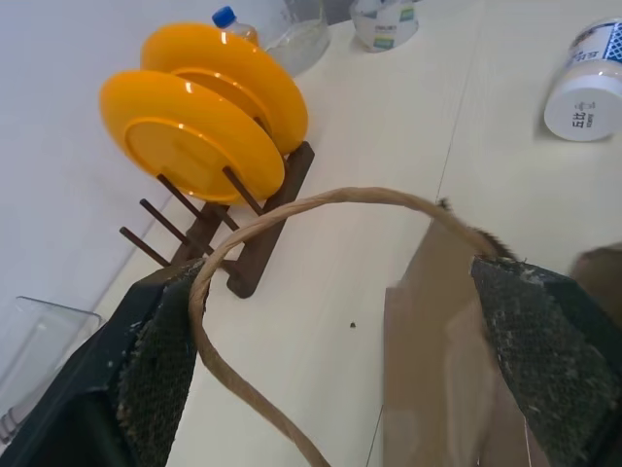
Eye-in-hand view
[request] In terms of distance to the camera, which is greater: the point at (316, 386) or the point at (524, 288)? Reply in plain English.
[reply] The point at (316, 386) is the farther one.
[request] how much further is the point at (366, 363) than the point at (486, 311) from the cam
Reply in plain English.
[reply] 19.6 centimetres, approximately.
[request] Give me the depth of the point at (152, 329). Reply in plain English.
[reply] I'd estimate 6.7 centimetres.
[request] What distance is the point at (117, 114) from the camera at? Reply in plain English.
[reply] Its depth is about 36.3 centimetres.
